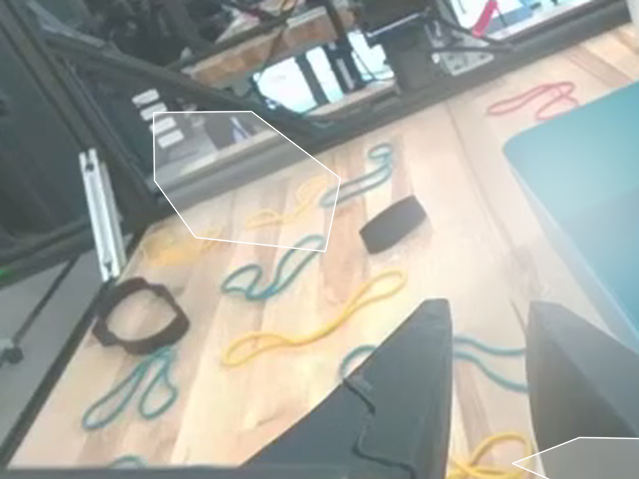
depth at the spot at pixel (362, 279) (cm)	48.8
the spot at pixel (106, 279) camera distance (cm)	73.8
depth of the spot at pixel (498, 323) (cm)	37.0
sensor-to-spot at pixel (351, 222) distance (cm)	58.1
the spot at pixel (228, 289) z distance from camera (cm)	58.1
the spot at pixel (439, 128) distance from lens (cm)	67.8
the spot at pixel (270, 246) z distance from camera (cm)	61.9
